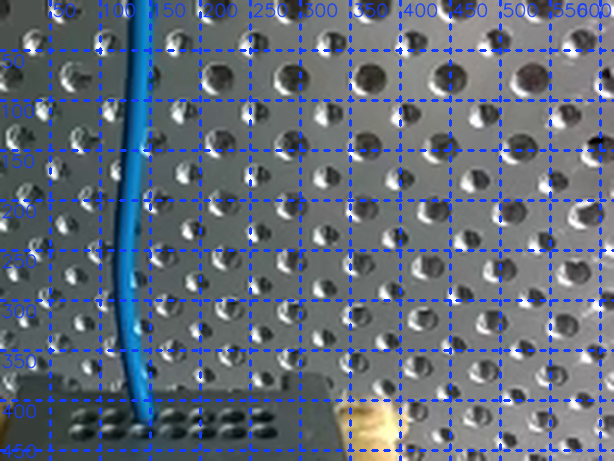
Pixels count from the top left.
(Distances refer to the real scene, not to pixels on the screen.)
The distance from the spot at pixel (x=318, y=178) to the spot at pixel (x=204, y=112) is 3.8 centimetres.
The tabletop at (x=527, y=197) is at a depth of 28.6 centimetres.
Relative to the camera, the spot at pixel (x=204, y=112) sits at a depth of 27.6 centimetres.
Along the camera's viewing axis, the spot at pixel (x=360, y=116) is 27.4 centimetres out.
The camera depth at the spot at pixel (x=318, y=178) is 28.7 centimetres.
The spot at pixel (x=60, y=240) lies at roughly 30.4 centimetres from the camera.
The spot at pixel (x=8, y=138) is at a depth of 28.5 centimetres.
